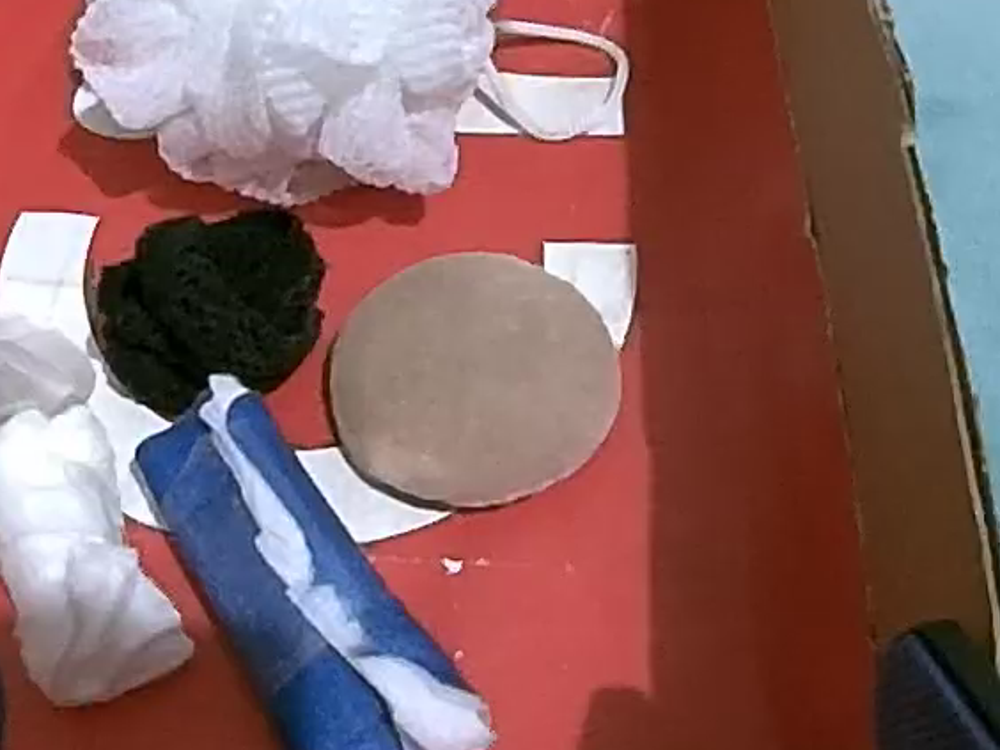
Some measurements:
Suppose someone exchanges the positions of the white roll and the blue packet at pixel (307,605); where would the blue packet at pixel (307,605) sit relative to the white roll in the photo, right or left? left
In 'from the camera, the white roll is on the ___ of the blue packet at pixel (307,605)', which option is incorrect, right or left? right
